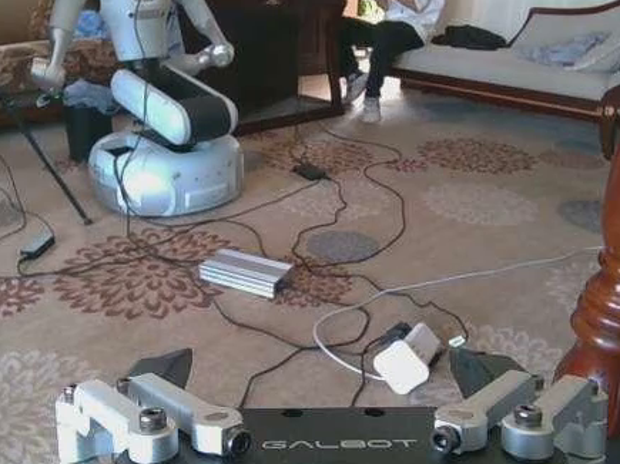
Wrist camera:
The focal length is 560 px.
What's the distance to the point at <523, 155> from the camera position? 2.86 m
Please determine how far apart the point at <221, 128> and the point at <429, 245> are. 0.83 m
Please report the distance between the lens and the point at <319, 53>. 3.58 m
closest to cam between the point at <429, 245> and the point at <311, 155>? the point at <429, 245>
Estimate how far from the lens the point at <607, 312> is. 0.69 m
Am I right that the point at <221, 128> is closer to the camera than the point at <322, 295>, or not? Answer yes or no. no
